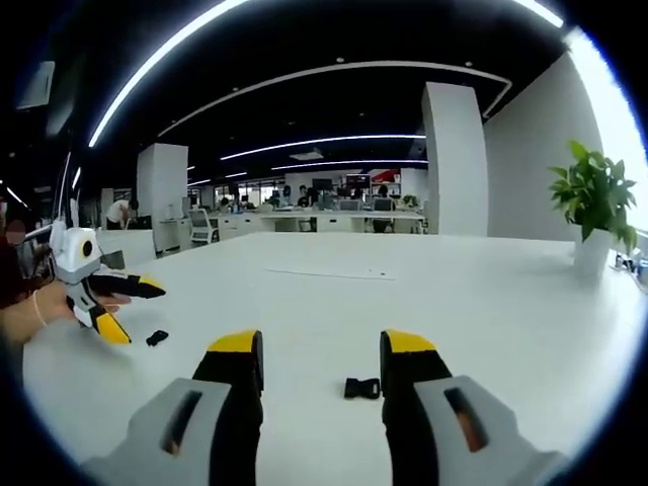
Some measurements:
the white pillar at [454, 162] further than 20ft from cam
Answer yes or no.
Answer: no
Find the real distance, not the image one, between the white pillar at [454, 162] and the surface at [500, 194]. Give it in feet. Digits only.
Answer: 2.8
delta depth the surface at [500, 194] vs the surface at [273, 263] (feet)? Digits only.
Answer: 5.2
